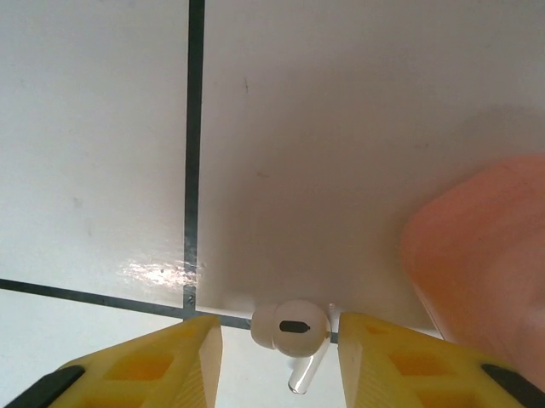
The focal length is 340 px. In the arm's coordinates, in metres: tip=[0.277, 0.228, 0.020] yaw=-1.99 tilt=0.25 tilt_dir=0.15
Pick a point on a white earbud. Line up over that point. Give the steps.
White earbud: pixel (290, 325)
Going straight down, the gripper lands at: (279, 331)
Error right in the image ~ 0.004 m
Error up in the image ~ 0.002 m
Image right, in the arm's axes = (cos(yaw), sin(yaw)) = (cos(-1.99), sin(-1.99)) = (-0.407, -0.913)
Image up, in the arm's axes = (-sin(yaw), cos(yaw)) = (0.913, -0.407)
Move = error right * image right + error up * image up = 0.004 * (-0.407, -0.913) + 0.002 * (0.913, -0.407) = (0.000, -0.004) m
New position = tip + move = (0.277, 0.228) + (0.000, -0.004) = (0.277, 0.224) m
Distance to move = sqrt(0.000**2 + (-0.004)**2) = 0.004 m
Lined up before the move (within 0.02 m)? 0.004 < 0.02, so yes
